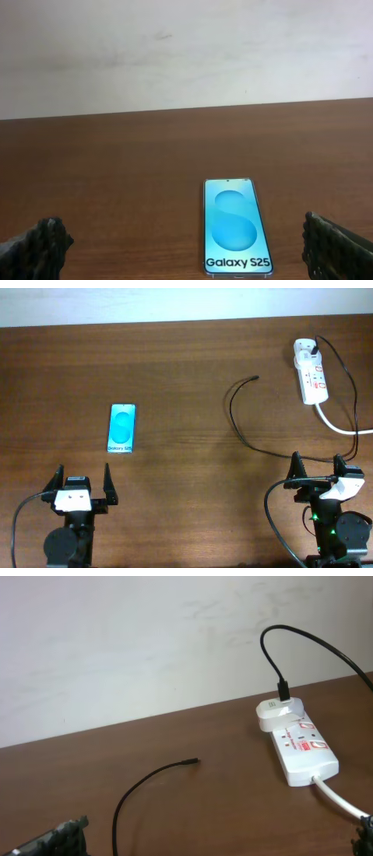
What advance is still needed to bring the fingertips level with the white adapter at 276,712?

About 31.8 cm along the axis.

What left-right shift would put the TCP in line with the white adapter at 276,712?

Approximately 7.6 cm to the right.

